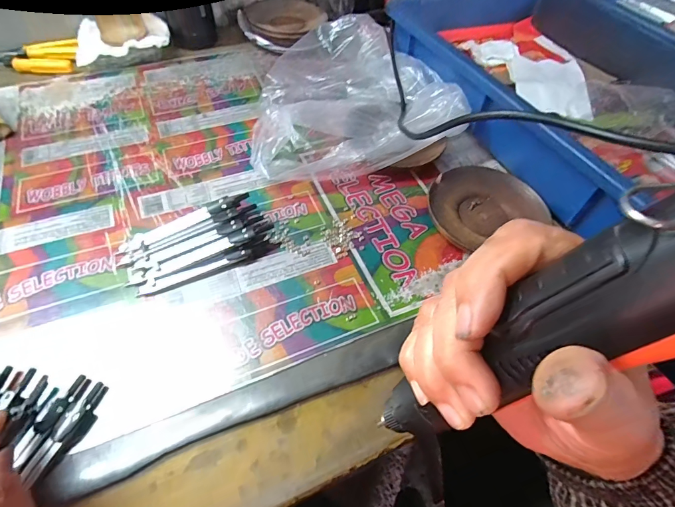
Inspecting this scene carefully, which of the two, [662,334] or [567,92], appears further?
[567,92]

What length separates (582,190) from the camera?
13.03 inches

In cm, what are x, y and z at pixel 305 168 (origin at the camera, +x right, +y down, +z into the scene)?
(-3.4, -9.1, 40.7)

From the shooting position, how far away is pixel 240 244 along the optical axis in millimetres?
332

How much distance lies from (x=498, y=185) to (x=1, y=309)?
46.2 centimetres

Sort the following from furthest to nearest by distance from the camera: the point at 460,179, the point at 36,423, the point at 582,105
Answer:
the point at 582,105, the point at 460,179, the point at 36,423

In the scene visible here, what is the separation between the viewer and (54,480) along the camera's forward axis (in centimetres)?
23.3

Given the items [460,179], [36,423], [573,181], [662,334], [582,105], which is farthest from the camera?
[582,105]

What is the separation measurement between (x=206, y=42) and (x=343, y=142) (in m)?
0.29

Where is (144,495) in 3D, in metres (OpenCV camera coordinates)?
(-0.119, 0.149, 0.233)

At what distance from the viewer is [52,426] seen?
9.80 inches

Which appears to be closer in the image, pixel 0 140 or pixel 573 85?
pixel 0 140

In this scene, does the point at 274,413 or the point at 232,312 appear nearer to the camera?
the point at 274,413

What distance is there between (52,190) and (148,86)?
0.625 feet

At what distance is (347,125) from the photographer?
1.390 feet

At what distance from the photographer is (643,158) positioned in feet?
1.50

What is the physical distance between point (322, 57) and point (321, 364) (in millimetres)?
425

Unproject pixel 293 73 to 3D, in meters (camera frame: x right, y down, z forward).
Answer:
(-0.058, -0.236, 0.496)

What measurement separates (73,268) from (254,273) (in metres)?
0.16

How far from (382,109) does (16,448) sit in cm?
45.1

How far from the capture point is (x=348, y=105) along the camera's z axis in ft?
1.47

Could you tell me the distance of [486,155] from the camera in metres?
0.44

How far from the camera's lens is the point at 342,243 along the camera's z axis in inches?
14.01
